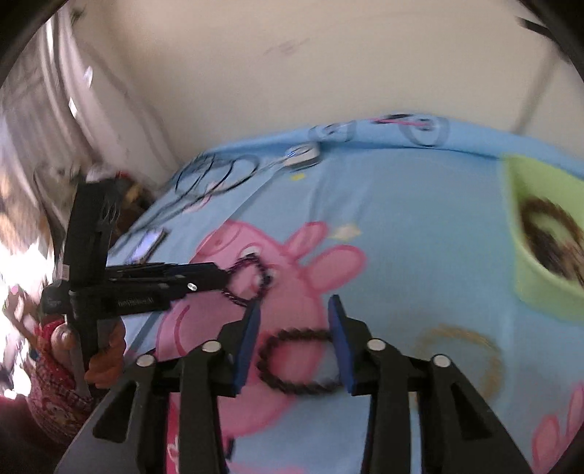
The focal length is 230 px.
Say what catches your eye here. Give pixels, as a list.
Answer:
- blurred gold bracelet (460, 350)

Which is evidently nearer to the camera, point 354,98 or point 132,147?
point 354,98

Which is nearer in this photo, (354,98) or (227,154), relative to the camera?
(354,98)

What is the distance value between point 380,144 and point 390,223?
0.18 m

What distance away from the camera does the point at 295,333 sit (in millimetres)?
159

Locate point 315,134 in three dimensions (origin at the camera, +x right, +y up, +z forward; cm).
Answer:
(4.2, 20.3, 36.4)

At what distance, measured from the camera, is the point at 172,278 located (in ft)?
0.52

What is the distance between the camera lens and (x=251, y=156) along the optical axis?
1.579 ft

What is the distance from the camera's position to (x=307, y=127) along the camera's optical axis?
0.40m

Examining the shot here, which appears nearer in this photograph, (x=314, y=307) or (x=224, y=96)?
(x=314, y=307)

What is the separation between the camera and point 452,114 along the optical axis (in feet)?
0.77

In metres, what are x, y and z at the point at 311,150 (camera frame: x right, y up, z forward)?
(0.034, 0.170, 0.366)

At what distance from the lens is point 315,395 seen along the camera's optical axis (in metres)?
0.12

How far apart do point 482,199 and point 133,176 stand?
901 mm

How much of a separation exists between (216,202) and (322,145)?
0.706 ft

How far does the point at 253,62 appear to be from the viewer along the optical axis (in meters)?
0.32

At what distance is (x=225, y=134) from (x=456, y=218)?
1.770ft

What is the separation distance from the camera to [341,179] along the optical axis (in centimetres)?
28.5
